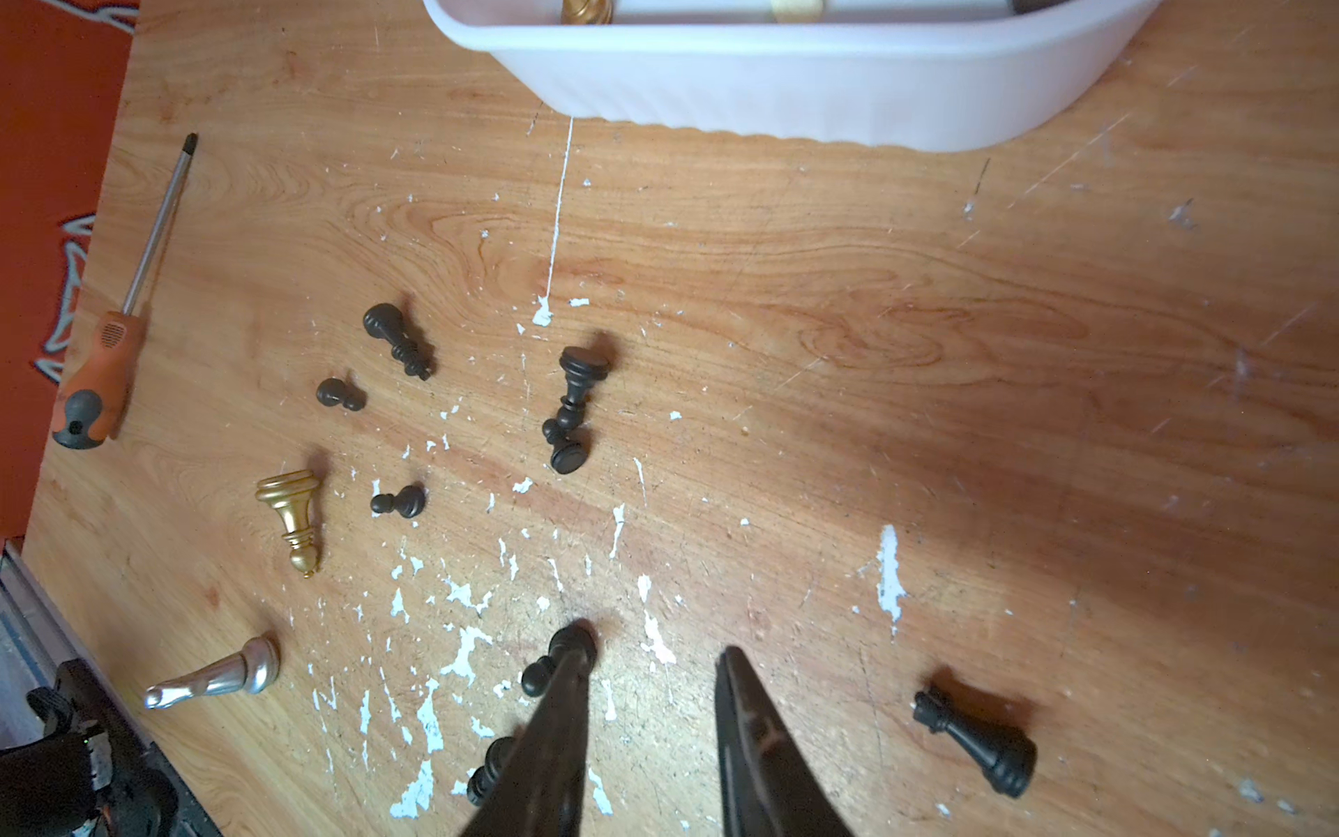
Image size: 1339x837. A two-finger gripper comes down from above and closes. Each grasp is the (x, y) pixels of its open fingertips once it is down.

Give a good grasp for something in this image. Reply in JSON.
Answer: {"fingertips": [[333, 439], [353, 349]]}

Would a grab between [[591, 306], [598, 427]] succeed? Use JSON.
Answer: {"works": false, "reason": "slips"}

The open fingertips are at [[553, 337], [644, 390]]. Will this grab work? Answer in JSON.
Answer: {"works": true}

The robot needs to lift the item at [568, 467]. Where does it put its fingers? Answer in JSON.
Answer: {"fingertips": [[553, 487], [623, 346]]}

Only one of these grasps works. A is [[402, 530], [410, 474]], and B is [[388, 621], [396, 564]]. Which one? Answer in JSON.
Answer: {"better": "A", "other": "misses"}

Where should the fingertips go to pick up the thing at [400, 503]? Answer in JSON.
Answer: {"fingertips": [[408, 551], [409, 453]]}

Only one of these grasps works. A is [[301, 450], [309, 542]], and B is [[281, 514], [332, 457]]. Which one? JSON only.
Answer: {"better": "B", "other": "slips"}

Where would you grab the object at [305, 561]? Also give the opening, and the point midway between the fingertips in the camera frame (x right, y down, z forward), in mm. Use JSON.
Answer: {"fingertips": [[285, 566], [338, 567]], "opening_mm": 51, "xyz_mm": [-202, 87, 276]}

